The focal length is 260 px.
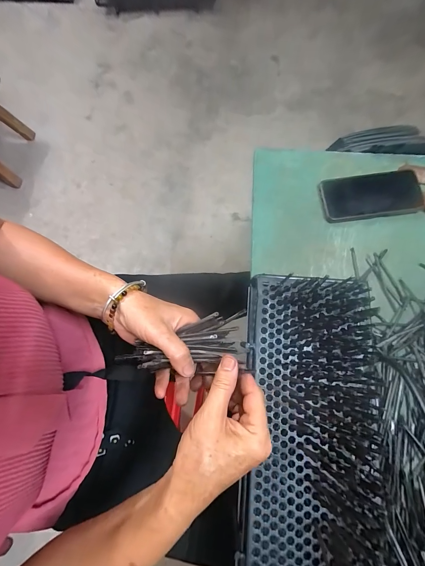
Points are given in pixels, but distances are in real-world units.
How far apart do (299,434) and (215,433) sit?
0.123 meters

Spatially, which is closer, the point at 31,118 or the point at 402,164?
the point at 402,164

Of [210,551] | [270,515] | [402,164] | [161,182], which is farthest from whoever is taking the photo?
[161,182]

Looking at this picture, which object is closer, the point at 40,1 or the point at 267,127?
the point at 267,127

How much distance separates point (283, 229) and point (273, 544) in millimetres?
395

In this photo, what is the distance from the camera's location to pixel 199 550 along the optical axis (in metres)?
0.403

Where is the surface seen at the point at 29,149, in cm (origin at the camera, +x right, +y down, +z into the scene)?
(-89.7, -65.1, 128.6)

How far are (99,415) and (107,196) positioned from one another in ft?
3.476

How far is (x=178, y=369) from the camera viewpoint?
24.8cm

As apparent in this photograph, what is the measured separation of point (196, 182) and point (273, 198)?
2.817 ft

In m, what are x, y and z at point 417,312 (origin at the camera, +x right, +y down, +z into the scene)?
(0.317, 0.046, 0.393)

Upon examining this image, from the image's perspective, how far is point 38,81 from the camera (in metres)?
1.375

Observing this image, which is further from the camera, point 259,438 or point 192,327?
point 192,327

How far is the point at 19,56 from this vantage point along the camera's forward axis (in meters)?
1.376

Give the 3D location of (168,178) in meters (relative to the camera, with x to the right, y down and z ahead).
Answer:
(-0.204, -0.488, 1.218)

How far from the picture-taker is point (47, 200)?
3.922 ft

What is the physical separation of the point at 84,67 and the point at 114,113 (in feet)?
1.097

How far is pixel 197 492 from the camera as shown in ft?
0.626

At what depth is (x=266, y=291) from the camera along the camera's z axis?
316mm

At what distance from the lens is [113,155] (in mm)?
1266

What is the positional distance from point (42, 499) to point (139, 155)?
128.2cm

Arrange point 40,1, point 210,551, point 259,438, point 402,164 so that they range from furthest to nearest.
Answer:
point 40,1 → point 402,164 → point 210,551 → point 259,438

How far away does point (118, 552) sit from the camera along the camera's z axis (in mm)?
198
